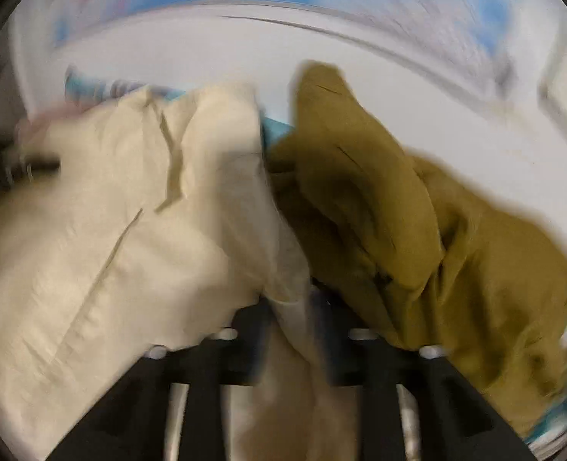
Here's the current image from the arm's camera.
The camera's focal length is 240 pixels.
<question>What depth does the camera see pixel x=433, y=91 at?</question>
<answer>~5 in.</answer>
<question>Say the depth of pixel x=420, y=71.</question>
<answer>~5 in.</answer>
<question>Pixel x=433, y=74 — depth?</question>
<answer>~5 in.</answer>
